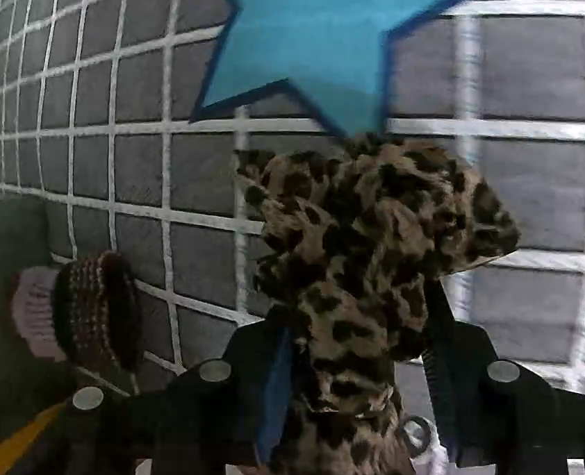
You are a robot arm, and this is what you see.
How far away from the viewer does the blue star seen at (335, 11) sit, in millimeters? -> 131 mm
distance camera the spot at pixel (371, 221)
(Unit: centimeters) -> 9.7 cm
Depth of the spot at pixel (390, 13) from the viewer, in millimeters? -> 122 mm
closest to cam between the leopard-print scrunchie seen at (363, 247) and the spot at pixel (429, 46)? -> the leopard-print scrunchie seen at (363, 247)
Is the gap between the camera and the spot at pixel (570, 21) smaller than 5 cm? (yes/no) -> no
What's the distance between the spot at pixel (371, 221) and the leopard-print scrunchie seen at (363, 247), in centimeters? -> 0.6 cm
